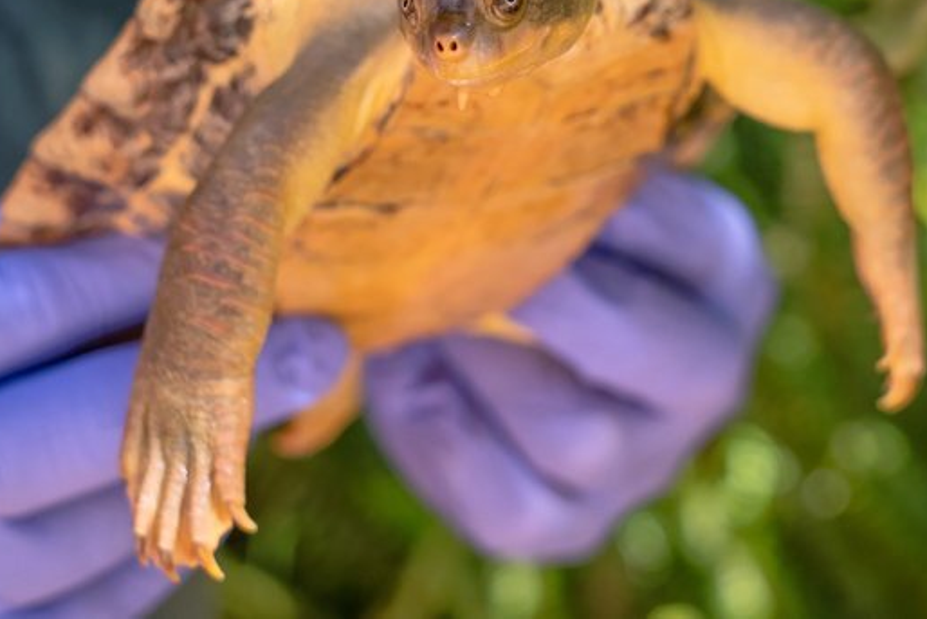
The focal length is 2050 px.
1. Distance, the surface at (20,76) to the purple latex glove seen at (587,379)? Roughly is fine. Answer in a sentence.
Between the surface at (20,76) and the purple latex glove seen at (587,379), the distance is 7 inches.
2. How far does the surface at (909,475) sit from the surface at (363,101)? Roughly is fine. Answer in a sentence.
The distance separating the surface at (363,101) and the surface at (909,475) is roughly 18 inches.
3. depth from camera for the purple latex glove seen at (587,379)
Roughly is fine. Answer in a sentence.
The distance from the camera to the purple latex glove seen at (587,379) comes out to 22 inches.
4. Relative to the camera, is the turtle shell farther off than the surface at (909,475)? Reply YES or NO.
NO
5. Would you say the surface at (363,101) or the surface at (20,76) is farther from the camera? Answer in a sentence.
In this photo, of the surface at (363,101) and the surface at (20,76), the more distant one is the surface at (20,76).
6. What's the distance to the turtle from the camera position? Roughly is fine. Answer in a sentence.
From the look of it, the turtle is 15 inches from the camera.
